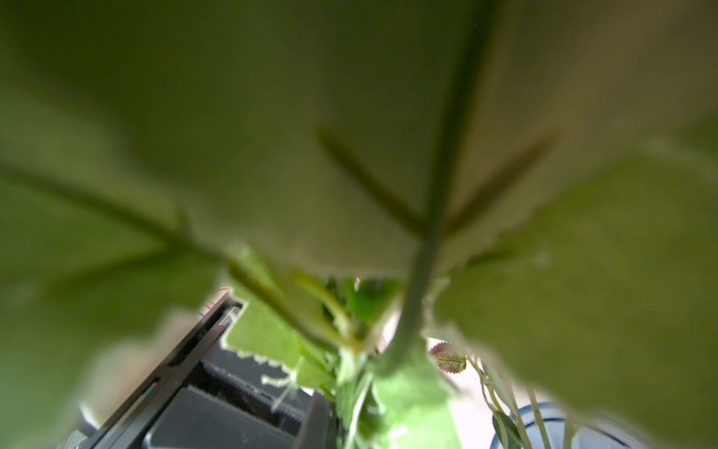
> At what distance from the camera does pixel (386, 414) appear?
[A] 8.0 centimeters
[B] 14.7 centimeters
[A]
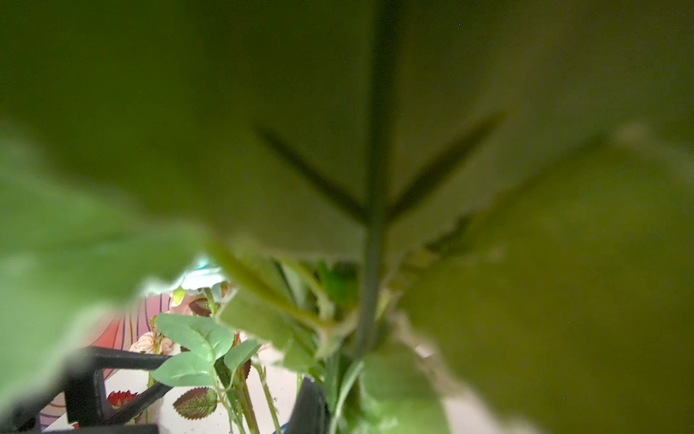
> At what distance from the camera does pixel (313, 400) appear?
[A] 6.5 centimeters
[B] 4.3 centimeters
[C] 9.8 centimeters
[A]
